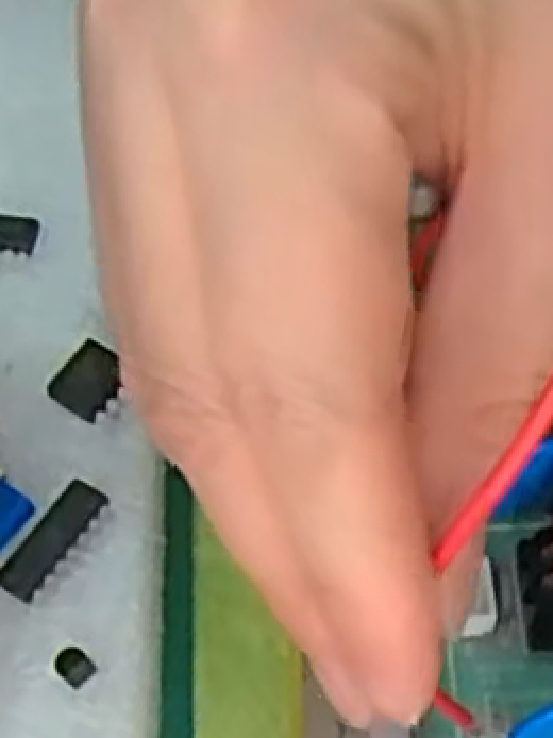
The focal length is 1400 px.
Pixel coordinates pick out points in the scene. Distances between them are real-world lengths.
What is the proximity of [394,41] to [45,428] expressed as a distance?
9.6cm

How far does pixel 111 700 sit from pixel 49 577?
0.066ft

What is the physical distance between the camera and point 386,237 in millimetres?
136

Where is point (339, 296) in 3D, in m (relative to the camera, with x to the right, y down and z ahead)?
(0.006, -0.007, 0.135)

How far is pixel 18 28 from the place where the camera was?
25.0 centimetres

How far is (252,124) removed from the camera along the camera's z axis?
0.13 meters

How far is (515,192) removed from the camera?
0.15 m

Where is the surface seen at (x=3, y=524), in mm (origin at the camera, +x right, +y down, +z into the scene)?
(-39, 22, 198)

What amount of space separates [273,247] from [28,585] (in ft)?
0.26

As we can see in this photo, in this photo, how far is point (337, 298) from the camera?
135 millimetres

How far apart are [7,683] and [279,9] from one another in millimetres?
103

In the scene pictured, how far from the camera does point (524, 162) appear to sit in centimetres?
15.4

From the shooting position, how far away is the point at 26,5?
0.25m

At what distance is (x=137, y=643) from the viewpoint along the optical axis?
19.1cm

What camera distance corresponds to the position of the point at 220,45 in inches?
5.22

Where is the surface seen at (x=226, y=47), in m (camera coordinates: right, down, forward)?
(-0.005, -0.029, 0.132)

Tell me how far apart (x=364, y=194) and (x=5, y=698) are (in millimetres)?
94
